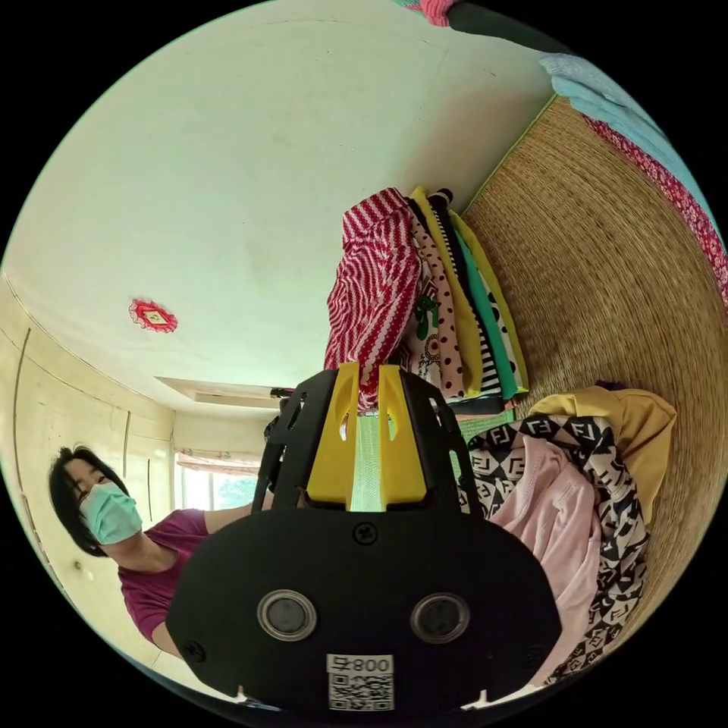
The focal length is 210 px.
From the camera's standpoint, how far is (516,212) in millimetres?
216

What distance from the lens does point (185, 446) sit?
288.8cm

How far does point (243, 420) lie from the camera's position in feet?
11.09

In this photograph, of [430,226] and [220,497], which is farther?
[220,497]

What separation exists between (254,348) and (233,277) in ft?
1.63

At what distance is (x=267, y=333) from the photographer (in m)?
0.81

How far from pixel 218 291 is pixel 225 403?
8.331 ft

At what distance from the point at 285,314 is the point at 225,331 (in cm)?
30.4

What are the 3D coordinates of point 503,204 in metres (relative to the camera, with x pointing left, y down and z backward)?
(-0.213, -0.262, -0.233)

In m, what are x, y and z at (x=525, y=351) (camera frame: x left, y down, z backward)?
(-0.200, -0.025, -0.228)

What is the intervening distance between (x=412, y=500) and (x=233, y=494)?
4.57m

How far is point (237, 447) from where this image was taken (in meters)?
3.23

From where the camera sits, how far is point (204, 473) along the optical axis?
120.67 inches

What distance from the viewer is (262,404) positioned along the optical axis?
264.8 cm

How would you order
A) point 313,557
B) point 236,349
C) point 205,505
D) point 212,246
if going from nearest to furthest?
point 313,557, point 212,246, point 236,349, point 205,505

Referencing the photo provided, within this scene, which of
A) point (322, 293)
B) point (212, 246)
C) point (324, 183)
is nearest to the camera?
point (324, 183)

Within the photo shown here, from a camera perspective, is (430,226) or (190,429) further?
(190,429)

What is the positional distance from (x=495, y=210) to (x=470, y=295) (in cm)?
19.1

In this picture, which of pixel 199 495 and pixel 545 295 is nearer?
pixel 545 295

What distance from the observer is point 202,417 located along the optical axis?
10.319 feet

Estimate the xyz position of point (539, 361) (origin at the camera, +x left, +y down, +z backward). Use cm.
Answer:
(-20.8, -1.2, -20.9)

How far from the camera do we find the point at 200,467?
9.340 feet

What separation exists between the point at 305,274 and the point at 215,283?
0.892 feet
